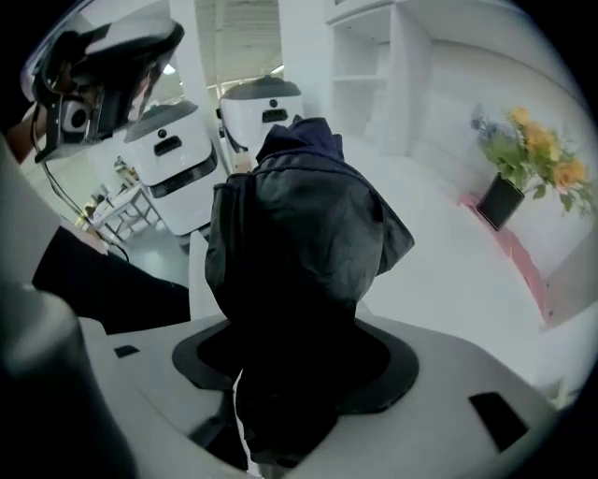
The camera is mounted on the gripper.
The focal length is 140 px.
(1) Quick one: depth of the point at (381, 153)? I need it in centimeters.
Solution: 39.3 cm, roughly.
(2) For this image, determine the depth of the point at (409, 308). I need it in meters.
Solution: Close to 0.131 m.
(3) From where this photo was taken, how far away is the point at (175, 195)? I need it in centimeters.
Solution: Around 59.9 cm.
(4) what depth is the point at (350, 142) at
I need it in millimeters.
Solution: 500 mm from the camera.
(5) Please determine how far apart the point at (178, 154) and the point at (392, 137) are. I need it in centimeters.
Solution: About 90.1 cm.
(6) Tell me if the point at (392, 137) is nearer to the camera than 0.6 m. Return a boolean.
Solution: True
